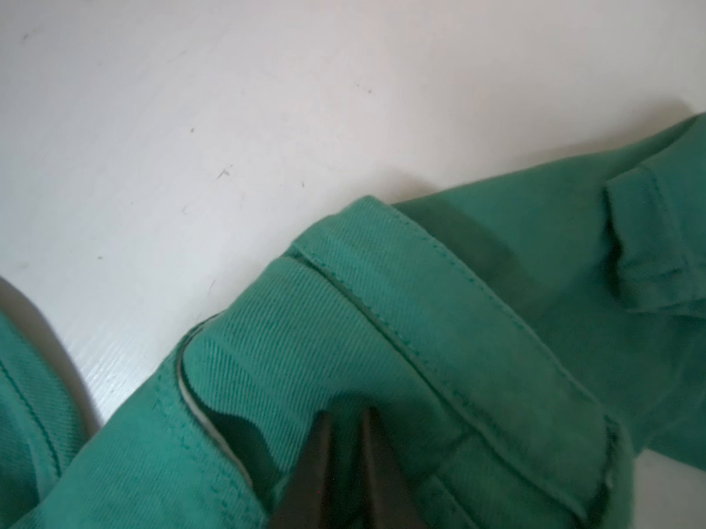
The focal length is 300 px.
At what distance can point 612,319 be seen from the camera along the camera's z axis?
0.142 meters

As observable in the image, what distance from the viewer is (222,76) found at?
156 millimetres

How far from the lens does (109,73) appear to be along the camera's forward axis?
153 millimetres

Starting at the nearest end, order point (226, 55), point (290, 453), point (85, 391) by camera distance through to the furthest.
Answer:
1. point (290, 453)
2. point (85, 391)
3. point (226, 55)

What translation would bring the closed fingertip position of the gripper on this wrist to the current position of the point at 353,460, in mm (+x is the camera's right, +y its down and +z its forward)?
(5, 5, -9)

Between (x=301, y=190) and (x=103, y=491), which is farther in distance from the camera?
(x=301, y=190)

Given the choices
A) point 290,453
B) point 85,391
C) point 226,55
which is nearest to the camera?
point 290,453

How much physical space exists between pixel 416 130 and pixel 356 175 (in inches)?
1.56

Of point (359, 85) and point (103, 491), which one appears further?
point (359, 85)

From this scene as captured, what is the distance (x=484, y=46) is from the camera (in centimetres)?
16.6

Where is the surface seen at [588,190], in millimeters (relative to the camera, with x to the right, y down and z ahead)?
(111, -33, 143)

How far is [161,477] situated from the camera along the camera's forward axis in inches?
3.49

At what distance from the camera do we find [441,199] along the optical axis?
0.140 meters

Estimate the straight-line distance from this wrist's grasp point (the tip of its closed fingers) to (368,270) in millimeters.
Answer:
48

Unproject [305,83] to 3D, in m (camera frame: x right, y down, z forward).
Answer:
(-0.026, -0.092, 0.158)

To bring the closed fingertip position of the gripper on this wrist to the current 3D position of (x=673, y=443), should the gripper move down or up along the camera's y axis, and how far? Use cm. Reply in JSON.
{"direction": "down", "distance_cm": 2.8}

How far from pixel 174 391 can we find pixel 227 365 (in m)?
0.020

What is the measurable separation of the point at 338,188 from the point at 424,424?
0.107 metres

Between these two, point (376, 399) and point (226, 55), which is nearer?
point (376, 399)

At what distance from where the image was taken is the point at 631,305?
0.138m

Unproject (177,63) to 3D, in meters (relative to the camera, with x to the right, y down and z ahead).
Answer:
(-0.096, -0.103, 0.155)

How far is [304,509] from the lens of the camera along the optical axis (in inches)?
2.32

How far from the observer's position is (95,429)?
134mm

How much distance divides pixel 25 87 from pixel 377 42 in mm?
191

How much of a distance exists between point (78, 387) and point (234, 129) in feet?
0.457

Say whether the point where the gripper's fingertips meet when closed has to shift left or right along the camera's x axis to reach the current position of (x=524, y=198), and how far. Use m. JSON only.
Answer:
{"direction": "right", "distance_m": 0.084}

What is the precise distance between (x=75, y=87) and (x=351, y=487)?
220 mm
